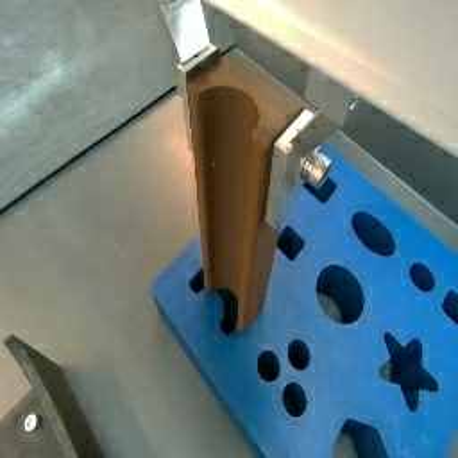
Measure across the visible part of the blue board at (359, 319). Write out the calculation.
Real size ≈ 23.7 cm
Endpoints: (230, 414), (451, 253)
Size in the image = √((451 − 230)² + (414 − 253)²) = 273 px
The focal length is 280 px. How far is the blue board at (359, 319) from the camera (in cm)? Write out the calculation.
Depth = focal length × real size ÷ size in the image = 280 × 23.7 ÷ 273 = 24.3 cm
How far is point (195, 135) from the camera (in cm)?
13.4
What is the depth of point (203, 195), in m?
0.16
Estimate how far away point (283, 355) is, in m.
0.22
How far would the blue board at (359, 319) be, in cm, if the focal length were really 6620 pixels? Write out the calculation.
Depth = focal length × real size ÷ size in the image = 6620 × 23.7 ÷ 273 = 574.7 cm
